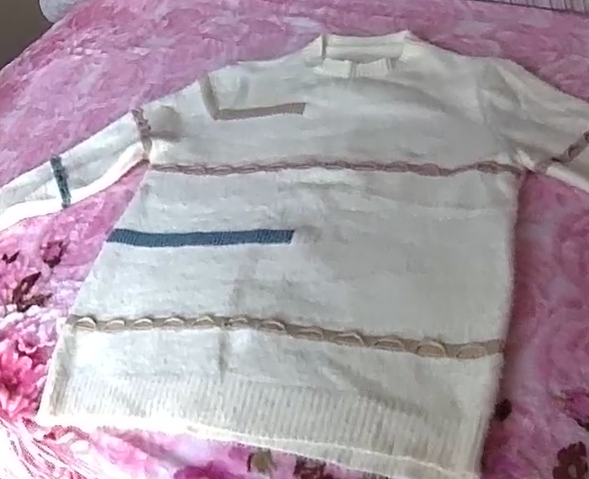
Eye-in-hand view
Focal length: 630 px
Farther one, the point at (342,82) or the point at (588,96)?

The point at (342,82)

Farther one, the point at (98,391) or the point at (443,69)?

The point at (443,69)

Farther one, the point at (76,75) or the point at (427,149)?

The point at (76,75)

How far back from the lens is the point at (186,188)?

Approx. 29.3 in

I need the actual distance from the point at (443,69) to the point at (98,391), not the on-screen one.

Approx. 22.4 in

